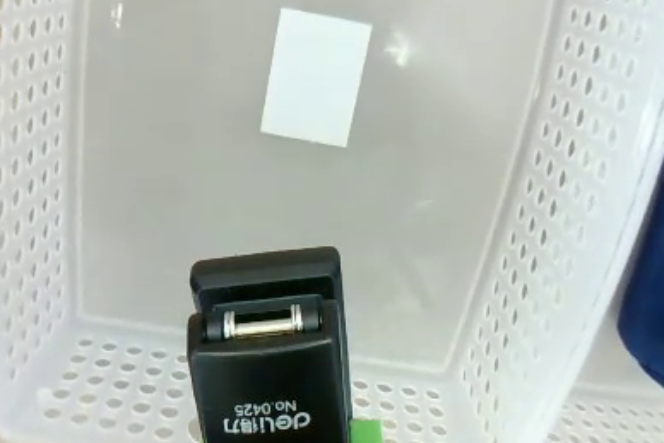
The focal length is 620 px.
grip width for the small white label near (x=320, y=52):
3 cm.
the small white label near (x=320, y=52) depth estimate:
23 cm.
